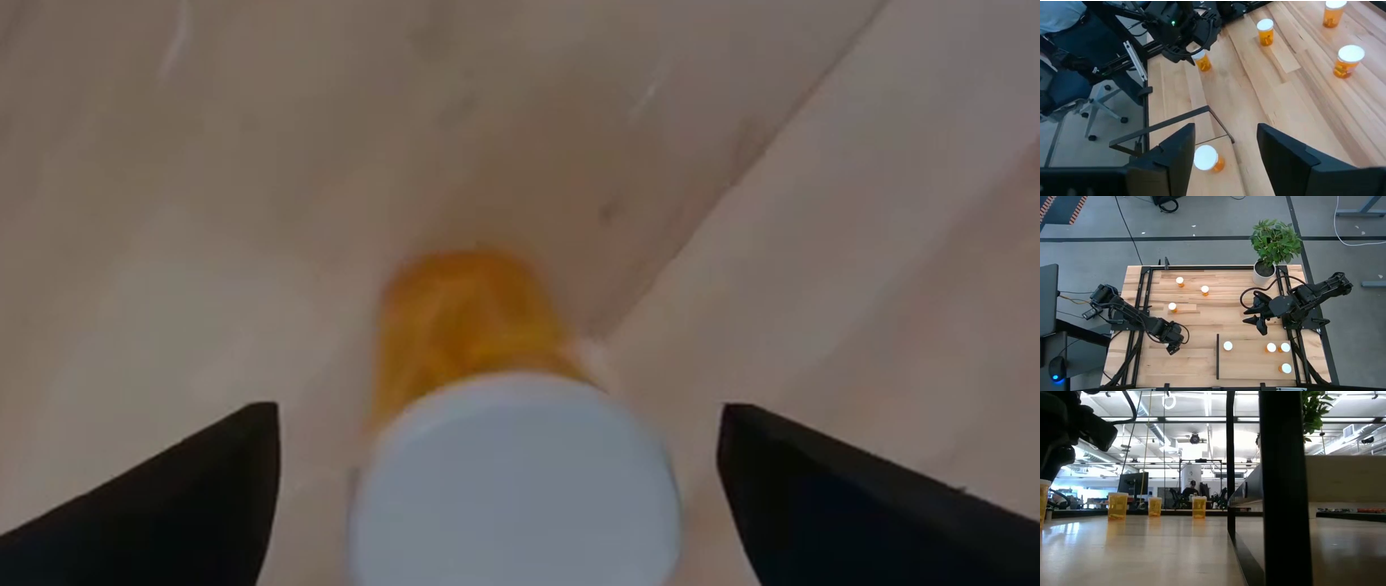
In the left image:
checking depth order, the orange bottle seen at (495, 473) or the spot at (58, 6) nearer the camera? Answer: The orange bottle seen at (495, 473).
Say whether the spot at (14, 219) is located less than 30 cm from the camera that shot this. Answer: Yes.
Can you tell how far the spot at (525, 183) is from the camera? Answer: 14.9 cm.
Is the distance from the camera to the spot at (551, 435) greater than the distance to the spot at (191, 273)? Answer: No.
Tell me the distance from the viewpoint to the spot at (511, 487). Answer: 9.4 cm.
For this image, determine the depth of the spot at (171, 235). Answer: 14.1 cm.
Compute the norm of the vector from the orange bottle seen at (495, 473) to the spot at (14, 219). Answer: 11.1 cm.
